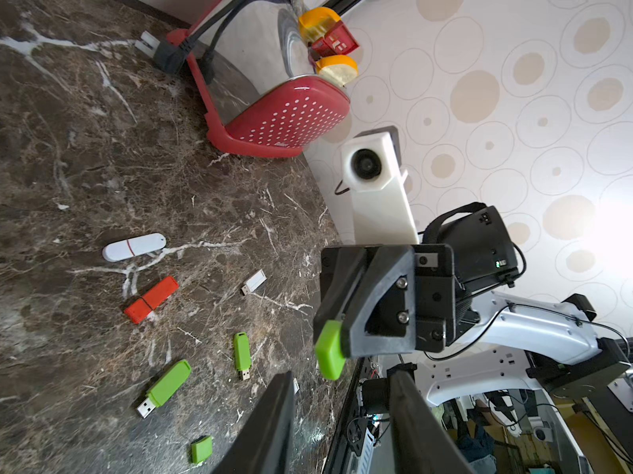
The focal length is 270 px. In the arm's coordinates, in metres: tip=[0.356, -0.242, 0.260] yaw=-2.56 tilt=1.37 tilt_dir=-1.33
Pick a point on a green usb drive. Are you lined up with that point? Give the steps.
Green usb drive: pixel (328, 354)
Where the gripper would land if it went straight down: (48, 435)
Gap right in the picture ≈ 0.008 m
Gap up in the picture ≈ 0.015 m
Picture right, in the arm's axes = (cos(yaw), sin(yaw)) = (cos(-2.56), sin(-2.56)) = (-0.836, -0.549)
Picture up, in the arm's axes = (-sin(yaw), cos(yaw)) = (0.549, -0.836)
Move = gap right × picture right + gap up × picture up = 0.008 × (-0.836, -0.549) + 0.015 × (0.549, -0.836) = (0.002, -0.017) m
Target = tip + move = (0.356, -0.242) + (0.002, -0.017) = (0.358, -0.259) m
Distance to move = √(0.002² + (-0.017)²) = 0.017 m
Lined up (within 0.02 m)? 0.017 < 0.02, so yes
